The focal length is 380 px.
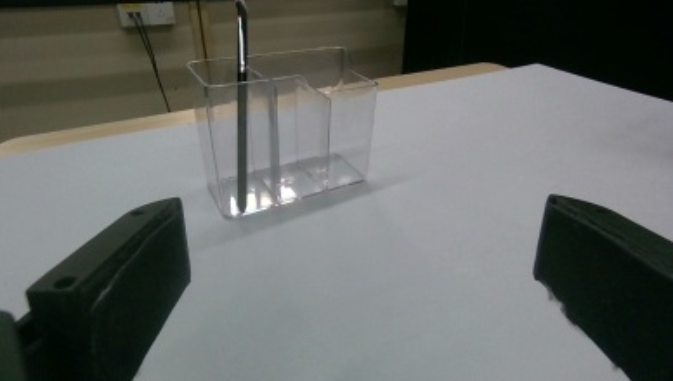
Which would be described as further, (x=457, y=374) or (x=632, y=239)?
(x=457, y=374)

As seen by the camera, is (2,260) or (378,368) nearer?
(378,368)

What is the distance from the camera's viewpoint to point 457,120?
0.448 meters

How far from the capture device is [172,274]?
0.080 metres

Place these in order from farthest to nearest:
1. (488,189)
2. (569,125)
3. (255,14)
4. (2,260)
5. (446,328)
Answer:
(255,14) > (569,125) > (488,189) > (2,260) > (446,328)

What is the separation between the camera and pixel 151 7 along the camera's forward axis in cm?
123.2

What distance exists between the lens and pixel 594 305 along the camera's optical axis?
7.1 centimetres

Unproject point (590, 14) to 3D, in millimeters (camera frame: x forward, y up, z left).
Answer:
(1058, 491, -707)

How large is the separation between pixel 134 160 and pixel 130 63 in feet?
3.801

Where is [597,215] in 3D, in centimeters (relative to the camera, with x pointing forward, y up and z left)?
(7.4, -0.5, -5.1)

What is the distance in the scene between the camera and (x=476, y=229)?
0.920ft

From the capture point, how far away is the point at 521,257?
25.8 cm

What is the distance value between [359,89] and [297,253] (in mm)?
126

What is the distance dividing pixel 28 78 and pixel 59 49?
13.4 cm

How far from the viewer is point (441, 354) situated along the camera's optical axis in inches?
7.69

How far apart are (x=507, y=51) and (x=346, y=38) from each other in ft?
2.374

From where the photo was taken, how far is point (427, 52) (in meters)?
1.498
